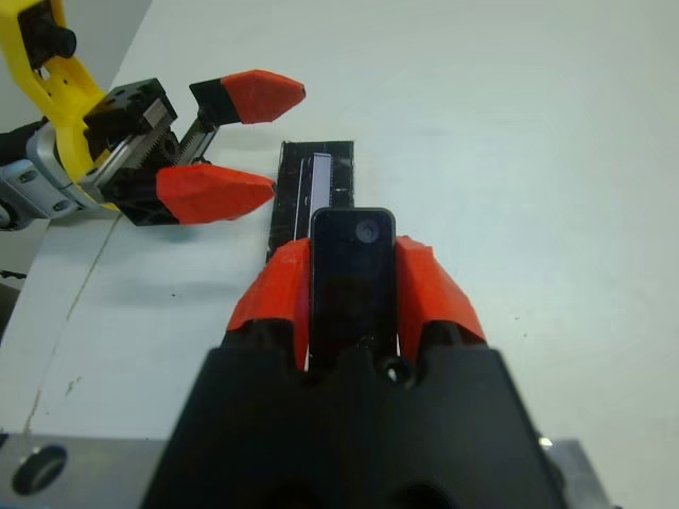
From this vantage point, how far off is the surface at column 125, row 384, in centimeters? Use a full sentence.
Relative to the camera, the surface at column 125, row 384 sits at a depth of 18.4 centimeters.
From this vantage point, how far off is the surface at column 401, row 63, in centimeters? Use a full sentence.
Relative to the camera, the surface at column 401, row 63 sits at a depth of 31.1 centimeters.
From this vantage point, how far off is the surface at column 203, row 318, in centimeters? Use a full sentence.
Relative to the camera, the surface at column 203, row 318 sits at a depth of 20.1 centimeters.
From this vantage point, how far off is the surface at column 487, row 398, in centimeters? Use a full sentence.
Relative to the camera, the surface at column 487, row 398 sits at a depth of 5.5 centimeters.
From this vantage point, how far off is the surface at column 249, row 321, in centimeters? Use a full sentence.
Relative to the camera, the surface at column 249, row 321 sits at a depth of 7.5 centimeters.
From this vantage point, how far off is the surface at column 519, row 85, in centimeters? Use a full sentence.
Relative to the camera, the surface at column 519, row 85 sits at a depth of 28.6 centimeters.
